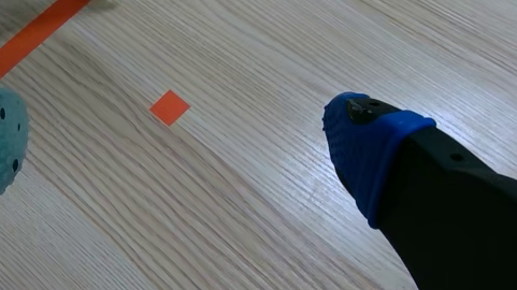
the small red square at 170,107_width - 2.1 cm
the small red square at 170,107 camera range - 28.7 cm
